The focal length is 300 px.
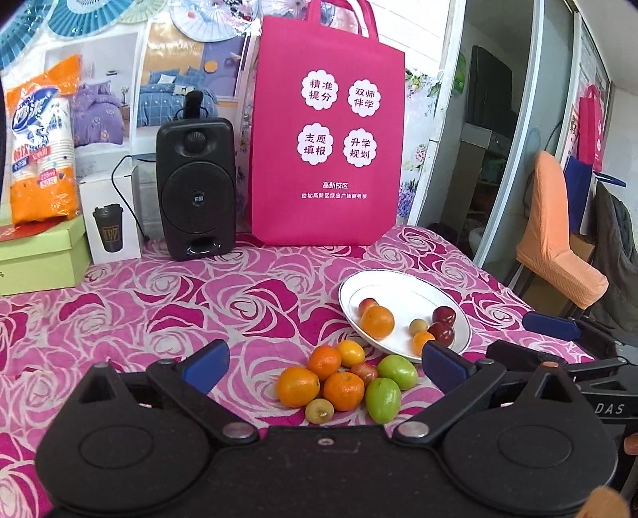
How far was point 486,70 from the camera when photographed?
1.592 m

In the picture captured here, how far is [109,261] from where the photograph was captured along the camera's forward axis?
408 mm

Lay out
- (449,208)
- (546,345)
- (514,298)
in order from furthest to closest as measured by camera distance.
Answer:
(449,208) > (514,298) > (546,345)

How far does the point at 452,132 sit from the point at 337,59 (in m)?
1.875

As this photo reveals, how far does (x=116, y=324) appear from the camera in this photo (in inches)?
11.77

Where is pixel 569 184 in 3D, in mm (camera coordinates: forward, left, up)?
(1049, -1205, 438)

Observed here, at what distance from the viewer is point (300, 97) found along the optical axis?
415 millimetres

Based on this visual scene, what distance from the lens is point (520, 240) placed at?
1.147m

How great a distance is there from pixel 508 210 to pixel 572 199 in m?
0.487

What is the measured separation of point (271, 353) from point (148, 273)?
241 millimetres

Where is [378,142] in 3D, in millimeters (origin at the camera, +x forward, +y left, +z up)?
(511, -98, 243)

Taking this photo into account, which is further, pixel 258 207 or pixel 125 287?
pixel 258 207

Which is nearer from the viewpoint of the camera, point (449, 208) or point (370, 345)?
point (370, 345)

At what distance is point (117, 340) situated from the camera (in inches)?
10.98

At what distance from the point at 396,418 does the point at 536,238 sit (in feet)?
3.460

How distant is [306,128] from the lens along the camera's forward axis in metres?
0.443

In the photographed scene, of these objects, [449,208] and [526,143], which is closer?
[526,143]

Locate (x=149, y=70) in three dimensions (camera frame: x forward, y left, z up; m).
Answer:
(0.350, 0.301, 0.346)

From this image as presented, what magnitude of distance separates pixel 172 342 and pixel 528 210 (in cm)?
140.2

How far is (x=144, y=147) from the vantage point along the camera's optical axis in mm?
419

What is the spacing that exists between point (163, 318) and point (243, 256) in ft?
0.617

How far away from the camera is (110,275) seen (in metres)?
0.372

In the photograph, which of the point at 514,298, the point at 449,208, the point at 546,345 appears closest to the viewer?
the point at 546,345
